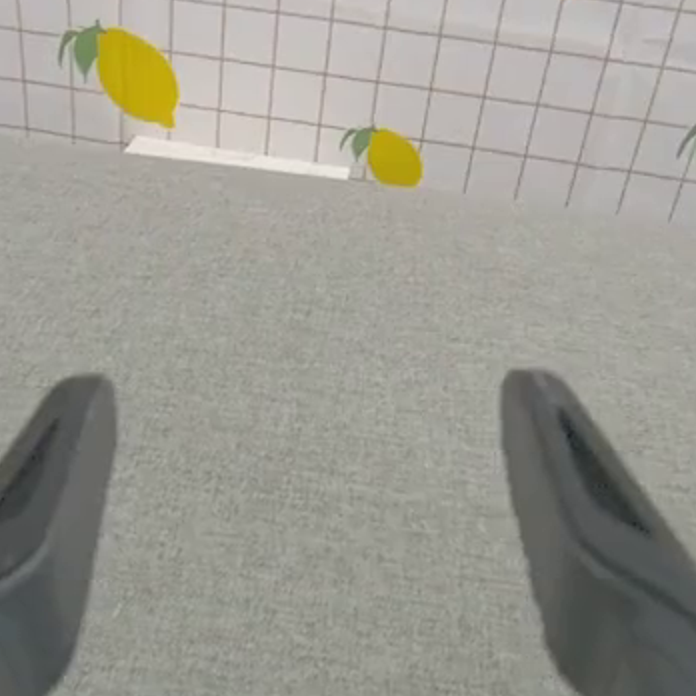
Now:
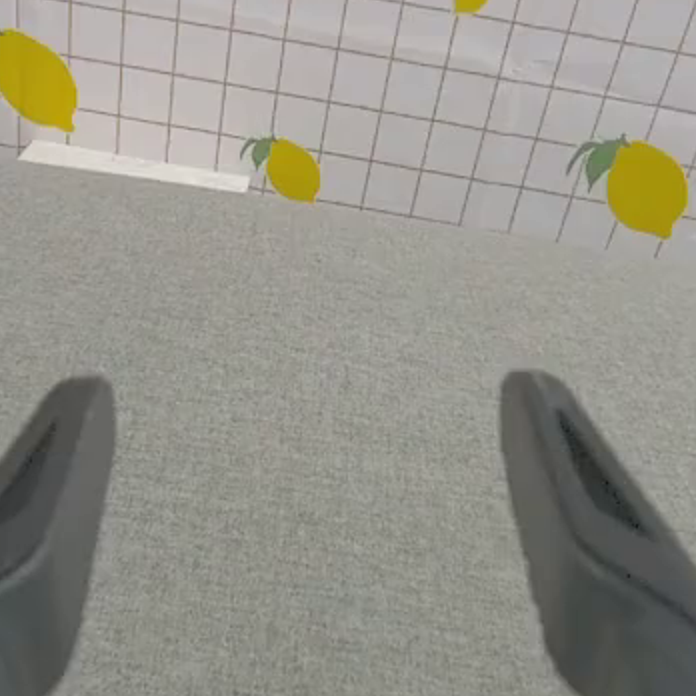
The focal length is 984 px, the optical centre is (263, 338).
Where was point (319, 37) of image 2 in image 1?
[421, 24]
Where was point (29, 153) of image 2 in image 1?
[133, 148]
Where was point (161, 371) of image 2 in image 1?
[312, 363]
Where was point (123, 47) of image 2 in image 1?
[223, 40]
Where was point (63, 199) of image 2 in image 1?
[199, 192]
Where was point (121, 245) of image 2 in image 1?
[258, 237]
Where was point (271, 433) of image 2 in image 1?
[429, 424]
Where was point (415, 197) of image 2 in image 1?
[519, 183]
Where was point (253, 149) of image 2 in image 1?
[353, 139]
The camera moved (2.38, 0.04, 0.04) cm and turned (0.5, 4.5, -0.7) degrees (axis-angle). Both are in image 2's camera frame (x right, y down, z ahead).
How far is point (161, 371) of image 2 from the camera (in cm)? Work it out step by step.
In image 1: (312, 363)
Lens distortion: small
With the camera's turn undone = (312, 363) rotated by (-0.5, -4.5, 0.7) degrees = (234, 372)
Disparity in x = 234 − 161 = 73 px
Pixels from centre = 234 − 263 = -29 px
Depth = (focal length × move right − pixels from centre × move ahead) / disparity = (984 × 2.38 − (-29) × 0.04) / 73 = (2341.92 − (-1.16)) / 73 = 2343.08 / 73 = 32.1 cm
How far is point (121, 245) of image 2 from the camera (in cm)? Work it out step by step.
In image 1: (258, 237)
Lens distortion: small
With the camera's turn undone = (258, 237) rotated by (-0.5, -4.5, 0.7) degrees = (182, 245)
Disparity in x = 182 − 121 = 61 px
Pixels from centre = 182 − 263 = -81 px
Depth = (focal length × move right − pixels from centre × move ahead) / disparity = (984 × 2.38 − (-81) × 0.04) / 61 = (2341.92 − (-3.24)) / 61 = 2345.16 / 61 = 38.4 cm
